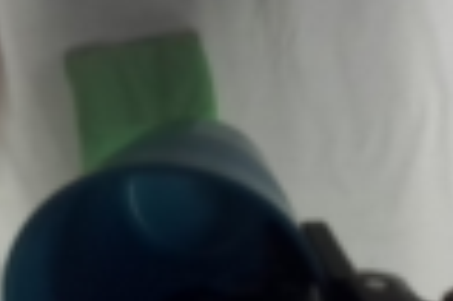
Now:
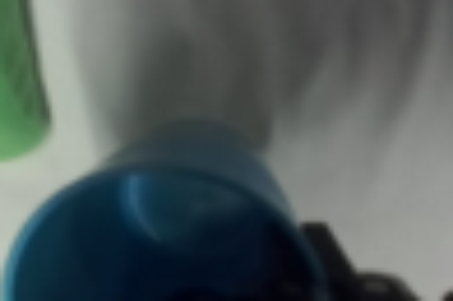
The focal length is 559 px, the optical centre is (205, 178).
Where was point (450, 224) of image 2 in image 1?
[438, 236]
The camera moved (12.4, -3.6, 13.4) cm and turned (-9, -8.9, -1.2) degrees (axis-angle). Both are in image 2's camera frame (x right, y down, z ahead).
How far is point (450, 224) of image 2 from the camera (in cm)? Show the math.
Same point in image 1: (438, 236)
Lens distortion: small
Corrected for the turn = (438, 236) rotated by (9, 8.9, 1.2) degrees = (546, 155)
Shift in x = 546 - 450 = 96 px
Pixels from centre = 546 - 205 = 341 px
Depth = (focal length × move right - pixels from centre × move ahead) / shift = (559 × 12.4 - 341 × 13.4) / 96 = (6931.6 - 4569.4) / 96 = 2362.2 / 96 = 24.6 cm
